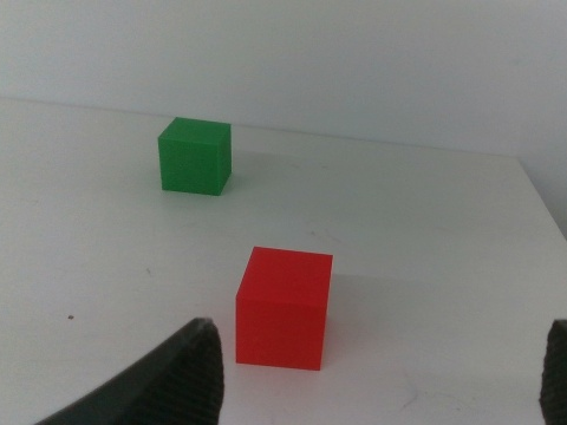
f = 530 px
[request] Guess how far the red cube located at (x=285, y=308) is from the lens. Give it in m. Roughly is fine.
[reply] 0.30
[request] What's the grasp width for the green cube located at (x=195, y=154), in m? Roughly is fine.
[reply] 0.06
[request] How wide does the red cube located at (x=285, y=308) measure, in m? Roughly is fine.
[reply] 0.05
[request] how far the green cube located at (x=195, y=154) from the red cube located at (x=285, y=308)
Give it in m. Roughly is fine.
[reply] 0.23
